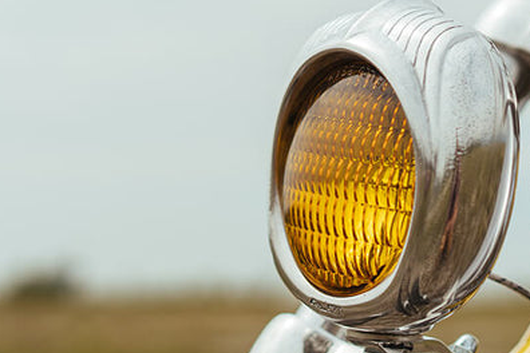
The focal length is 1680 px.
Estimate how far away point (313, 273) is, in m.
0.76
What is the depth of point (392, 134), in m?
0.73
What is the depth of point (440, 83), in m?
0.72
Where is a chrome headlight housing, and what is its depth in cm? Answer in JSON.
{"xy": [392, 167], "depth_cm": 73.2}
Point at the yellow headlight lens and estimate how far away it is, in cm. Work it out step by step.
Pixel: (349, 182)
Endpoints: (341, 294), (358, 64)
Apparent span = √((358 - 341)² + (294 - 64)²) = 231 px
Actual span ≈ 10.3 cm
Distance from the camera = focal length · actual span / apparent span = 1680 · 10.3 / 231 = 74.9 cm
